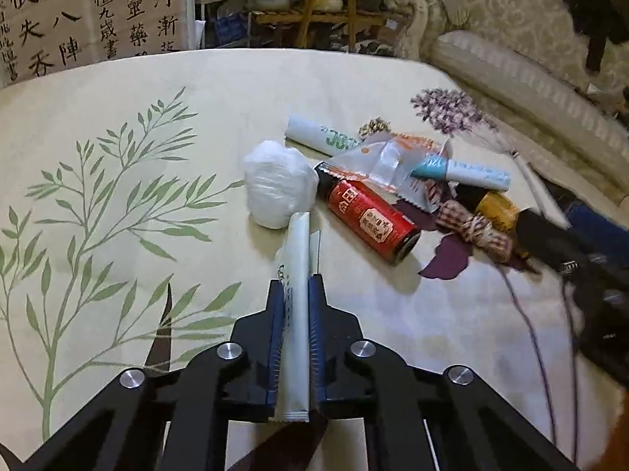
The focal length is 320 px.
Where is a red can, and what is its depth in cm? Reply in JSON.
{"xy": [381, 224], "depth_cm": 15.7}
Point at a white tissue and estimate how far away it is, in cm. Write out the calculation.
Pixel: (280, 182)
Endpoints: (247, 203), (307, 161)
Size in the image = sqrt((307 - 247)^2 + (203 - 161)^2) = 73 px
Actual size ≈ 3.8 cm
Distance from the camera = focal length * actual size / size in the image = 320 * 3.8 / 73 = 16.7 cm
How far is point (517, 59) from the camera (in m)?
1.127
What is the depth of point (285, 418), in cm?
8.6
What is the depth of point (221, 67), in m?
0.315
